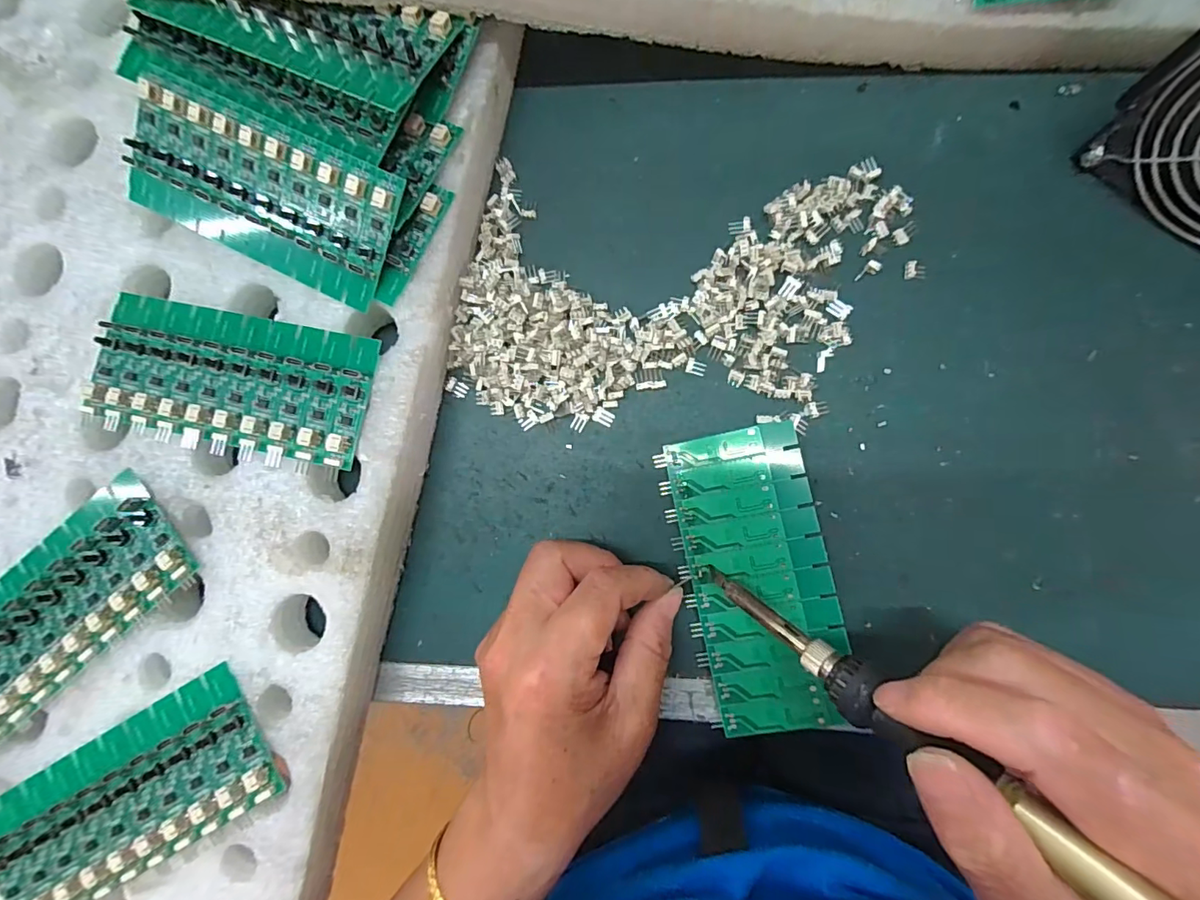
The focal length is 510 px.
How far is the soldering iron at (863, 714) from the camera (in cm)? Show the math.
Edges: (704, 570), (1145, 899)
Real size parallel to the image plane ≈ 17.5 cm
Size in pixels = √((1145 - 704)² + (899 - 570)²) = 550 px
Distance = focal length · real size / size in pixels = 510 · 17.5 / 550 = 16.2 cm
